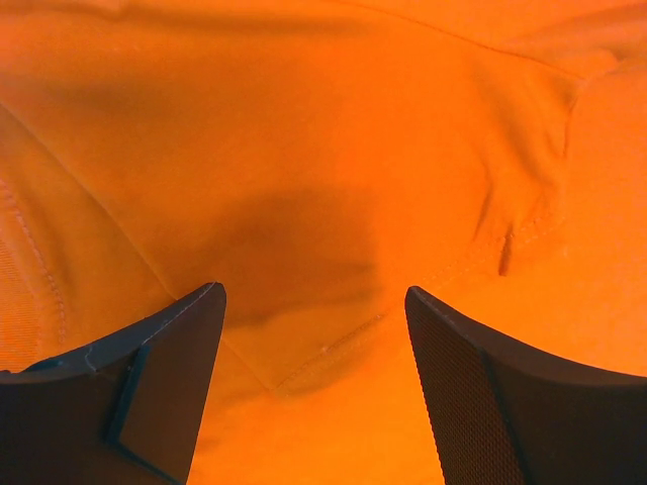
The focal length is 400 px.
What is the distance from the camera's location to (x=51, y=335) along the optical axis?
0.524 ft

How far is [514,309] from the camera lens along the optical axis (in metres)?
0.194

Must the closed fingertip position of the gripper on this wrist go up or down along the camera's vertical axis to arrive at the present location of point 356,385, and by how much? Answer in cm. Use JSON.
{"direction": "down", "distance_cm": 5.1}

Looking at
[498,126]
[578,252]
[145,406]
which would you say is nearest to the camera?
[145,406]

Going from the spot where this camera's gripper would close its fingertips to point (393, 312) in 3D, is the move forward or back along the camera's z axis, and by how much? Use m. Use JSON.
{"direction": "forward", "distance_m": 0.034}

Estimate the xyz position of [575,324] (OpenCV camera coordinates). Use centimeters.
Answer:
(13.5, 4.1, 20.3)

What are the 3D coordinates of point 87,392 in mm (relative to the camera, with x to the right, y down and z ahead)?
(-37, 24, 63)

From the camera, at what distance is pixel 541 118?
158 millimetres

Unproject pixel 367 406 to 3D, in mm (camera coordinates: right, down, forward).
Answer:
(26, 82, 201)

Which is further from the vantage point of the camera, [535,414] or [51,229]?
[51,229]

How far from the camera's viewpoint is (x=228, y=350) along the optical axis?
17.7cm

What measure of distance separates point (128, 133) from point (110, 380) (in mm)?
98

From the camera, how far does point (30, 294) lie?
15.4 centimetres

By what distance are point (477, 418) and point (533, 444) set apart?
0.022 meters

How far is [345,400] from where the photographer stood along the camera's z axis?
197 millimetres

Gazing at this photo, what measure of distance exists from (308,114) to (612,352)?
20.9 cm

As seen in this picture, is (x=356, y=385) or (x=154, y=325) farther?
(x=356, y=385)

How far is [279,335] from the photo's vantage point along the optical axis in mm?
178

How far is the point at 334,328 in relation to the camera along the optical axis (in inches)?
7.12

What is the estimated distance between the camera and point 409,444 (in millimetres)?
215

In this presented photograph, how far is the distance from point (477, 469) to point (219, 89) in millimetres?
133

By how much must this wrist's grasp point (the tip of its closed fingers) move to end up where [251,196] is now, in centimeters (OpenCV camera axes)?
(-2.3, -3.7, 0.3)

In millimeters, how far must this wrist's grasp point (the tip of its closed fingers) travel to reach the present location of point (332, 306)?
30

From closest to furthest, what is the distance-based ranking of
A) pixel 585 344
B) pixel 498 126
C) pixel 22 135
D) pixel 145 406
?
pixel 145 406 < pixel 22 135 < pixel 498 126 < pixel 585 344

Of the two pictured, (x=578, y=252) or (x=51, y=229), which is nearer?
(x=51, y=229)

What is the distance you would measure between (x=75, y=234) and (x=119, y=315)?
0.121 ft

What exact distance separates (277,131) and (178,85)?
3.7 cm
